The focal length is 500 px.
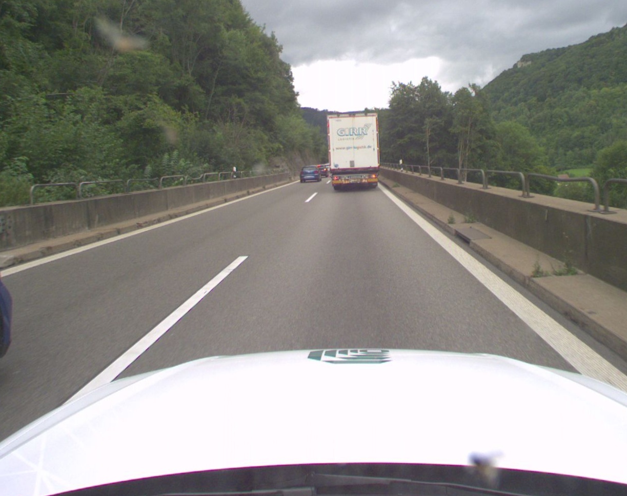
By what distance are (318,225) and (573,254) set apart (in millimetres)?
6976

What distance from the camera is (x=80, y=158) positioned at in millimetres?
16815

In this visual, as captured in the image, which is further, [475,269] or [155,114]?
[155,114]

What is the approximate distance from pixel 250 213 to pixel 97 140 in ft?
25.1

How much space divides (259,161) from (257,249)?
42418 millimetres

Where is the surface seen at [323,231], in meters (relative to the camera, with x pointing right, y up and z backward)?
(0.24, 0.39, -11.25)

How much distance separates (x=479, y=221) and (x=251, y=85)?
47546 millimetres

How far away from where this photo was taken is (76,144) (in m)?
16.4

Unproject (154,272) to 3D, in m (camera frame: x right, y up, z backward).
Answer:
(-2.27, -0.31, -7.43)

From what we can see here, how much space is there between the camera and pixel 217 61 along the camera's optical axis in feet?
176

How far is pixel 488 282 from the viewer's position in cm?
622

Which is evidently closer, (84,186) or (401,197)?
(84,186)

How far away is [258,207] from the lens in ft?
59.7

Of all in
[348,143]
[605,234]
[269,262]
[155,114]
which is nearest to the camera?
[605,234]

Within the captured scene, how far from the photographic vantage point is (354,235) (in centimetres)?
1038

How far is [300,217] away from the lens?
1433 cm

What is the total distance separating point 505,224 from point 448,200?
516cm

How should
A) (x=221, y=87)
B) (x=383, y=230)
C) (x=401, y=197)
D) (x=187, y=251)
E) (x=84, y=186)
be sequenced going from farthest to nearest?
1. (x=221, y=87)
2. (x=401, y=197)
3. (x=84, y=186)
4. (x=383, y=230)
5. (x=187, y=251)

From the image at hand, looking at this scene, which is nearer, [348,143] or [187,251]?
[187,251]

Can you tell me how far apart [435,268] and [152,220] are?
933 cm

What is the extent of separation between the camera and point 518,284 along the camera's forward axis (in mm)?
5957

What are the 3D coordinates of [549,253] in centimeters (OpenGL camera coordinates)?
(328, -8, -685)

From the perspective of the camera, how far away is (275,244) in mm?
9675
